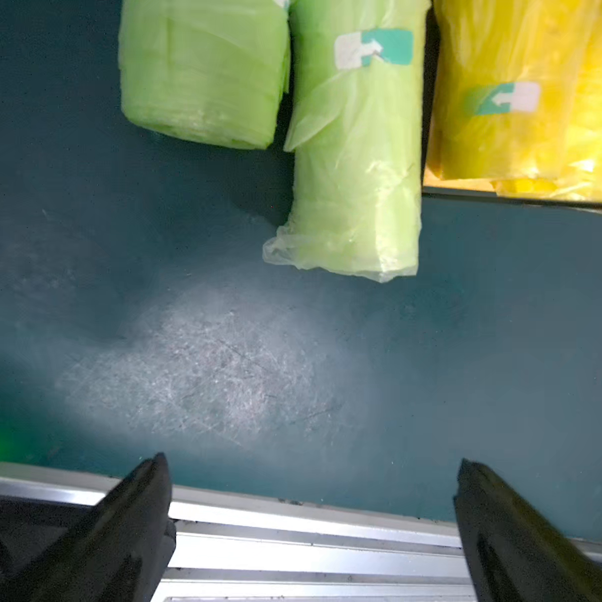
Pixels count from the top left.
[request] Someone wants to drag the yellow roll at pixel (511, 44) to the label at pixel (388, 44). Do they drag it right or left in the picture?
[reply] left
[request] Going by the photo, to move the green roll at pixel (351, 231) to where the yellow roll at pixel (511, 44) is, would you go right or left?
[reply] right
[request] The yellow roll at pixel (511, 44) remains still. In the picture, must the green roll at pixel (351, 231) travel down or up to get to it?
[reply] up
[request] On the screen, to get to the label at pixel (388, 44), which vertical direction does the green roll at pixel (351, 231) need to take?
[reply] up
